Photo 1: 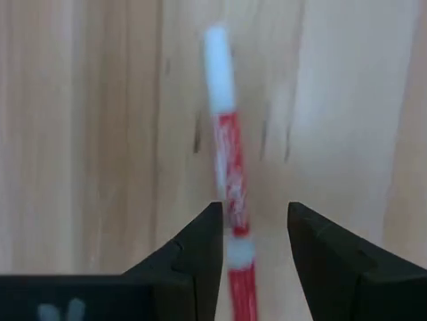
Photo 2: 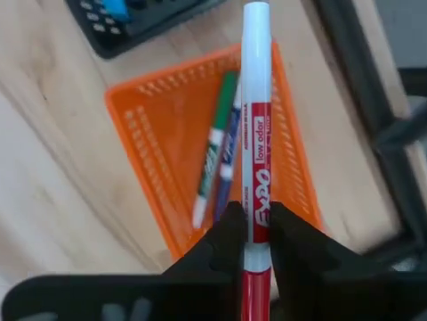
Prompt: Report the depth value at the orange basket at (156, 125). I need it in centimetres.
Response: Looks like 24.4 centimeters.

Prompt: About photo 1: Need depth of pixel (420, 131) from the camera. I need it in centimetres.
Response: I'd say 11.4 centimeters.

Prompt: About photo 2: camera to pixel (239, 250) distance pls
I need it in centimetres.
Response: Close to 7.0 centimeters.

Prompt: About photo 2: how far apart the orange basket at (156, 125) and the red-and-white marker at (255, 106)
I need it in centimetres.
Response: ~16.5 centimeters

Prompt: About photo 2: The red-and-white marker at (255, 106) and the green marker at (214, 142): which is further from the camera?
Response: I think the green marker.

